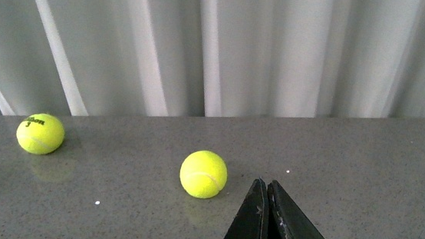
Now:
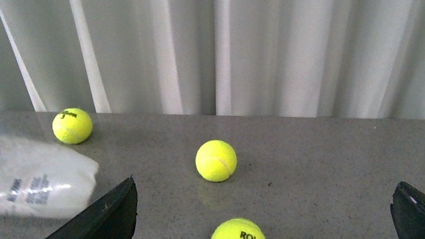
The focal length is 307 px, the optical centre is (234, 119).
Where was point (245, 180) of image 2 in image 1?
[236, 195]
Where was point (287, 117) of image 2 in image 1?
[283, 118]
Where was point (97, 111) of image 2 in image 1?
[73, 114]
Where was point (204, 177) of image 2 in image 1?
[190, 194]
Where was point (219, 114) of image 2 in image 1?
[208, 114]
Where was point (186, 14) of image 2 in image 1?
[168, 4]
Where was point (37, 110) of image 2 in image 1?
[4, 113]
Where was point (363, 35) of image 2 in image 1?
[366, 27]
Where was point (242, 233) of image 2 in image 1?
out of view
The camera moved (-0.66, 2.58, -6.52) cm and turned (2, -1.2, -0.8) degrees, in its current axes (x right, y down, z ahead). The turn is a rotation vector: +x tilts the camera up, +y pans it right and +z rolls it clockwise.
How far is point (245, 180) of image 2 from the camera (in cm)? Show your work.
Same point in image 1: (236, 195)
Lens distortion: small
Without the rotation = (236, 195) rotated by (-2, 1.2, 0.8) degrees = (241, 207)
Disparity in y = 207 - 180 = 27 px
Pixels from centre = 207 - 119 = 88 px
Depth = (focal length * move down - pixels from centre * move ahead) / disparity = (307 * 2.58 - 88 * (-6.52)) / 27 = (792.06 - (-573.76)) / 27 = 1365.82 / 27 = 50.6 cm
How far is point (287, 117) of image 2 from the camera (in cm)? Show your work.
Same point in image 1: (283, 118)
Lens distortion: small
Without the rotation = (283, 118) rotated by (-2, 1.2, 0.8) degrees = (290, 129)
Disparity in y = 129 - 117 = 12 px
Pixels from centre = 129 - 119 = 10 px
Depth = (focal length * move down - pixels from centre * move ahead) / disparity = (307 * 2.58 - 10 * (-6.52)) / 12 = (792.06 - (-65.2)) / 12 = 857.26 / 12 = 71.4 cm
